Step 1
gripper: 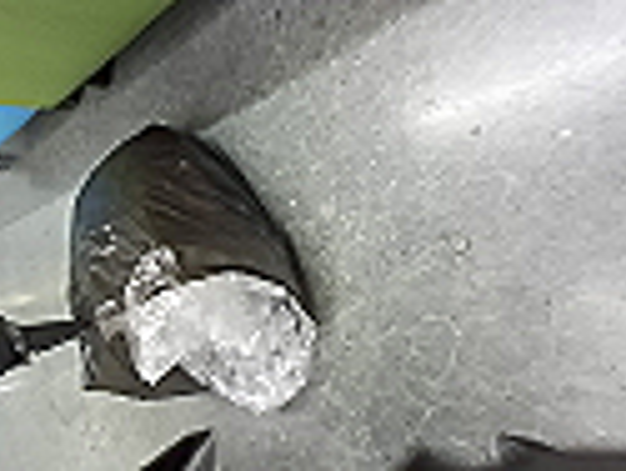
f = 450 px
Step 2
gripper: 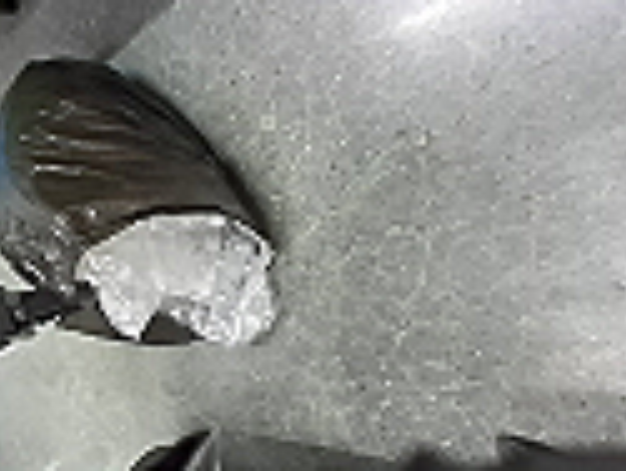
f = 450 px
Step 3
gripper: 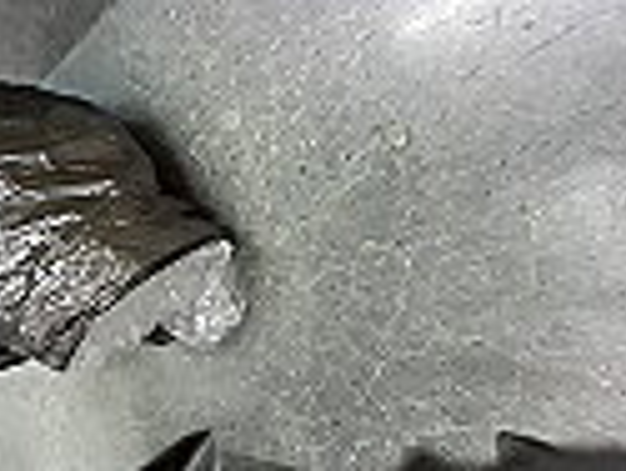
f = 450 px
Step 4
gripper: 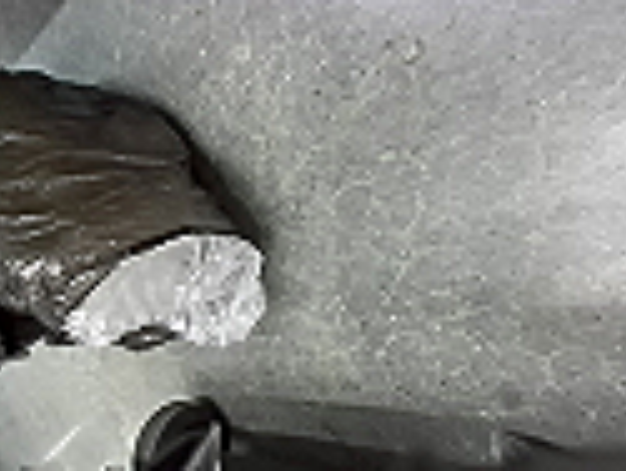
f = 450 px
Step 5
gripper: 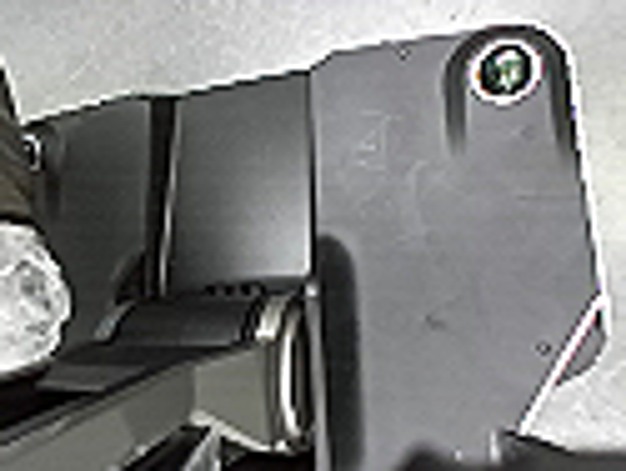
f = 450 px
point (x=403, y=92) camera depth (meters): 0.413
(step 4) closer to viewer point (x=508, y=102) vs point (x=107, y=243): point (x=508, y=102)
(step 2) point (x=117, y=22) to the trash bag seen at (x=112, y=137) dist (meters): 0.228
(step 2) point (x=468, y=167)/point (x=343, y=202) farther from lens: point (x=343, y=202)
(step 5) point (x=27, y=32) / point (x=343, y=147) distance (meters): 0.839
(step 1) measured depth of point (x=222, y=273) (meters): 0.443
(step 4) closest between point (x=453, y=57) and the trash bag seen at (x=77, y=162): point (x=453, y=57)
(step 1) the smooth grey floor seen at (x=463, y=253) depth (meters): 0.455
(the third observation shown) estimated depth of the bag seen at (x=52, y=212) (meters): 0.353
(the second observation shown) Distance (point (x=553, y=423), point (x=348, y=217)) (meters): 0.240
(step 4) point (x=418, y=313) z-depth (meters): 0.416
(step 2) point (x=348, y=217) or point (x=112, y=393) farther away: point (x=112, y=393)
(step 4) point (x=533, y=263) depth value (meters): 0.345
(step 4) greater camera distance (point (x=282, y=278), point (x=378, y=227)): point (x=282, y=278)
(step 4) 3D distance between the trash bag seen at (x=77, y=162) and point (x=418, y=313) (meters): 0.330
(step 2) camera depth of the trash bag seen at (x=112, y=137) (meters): 0.420
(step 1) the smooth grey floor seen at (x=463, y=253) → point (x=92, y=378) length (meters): 0.447
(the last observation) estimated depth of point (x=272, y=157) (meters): 0.490
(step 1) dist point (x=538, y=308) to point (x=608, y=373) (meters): 0.073
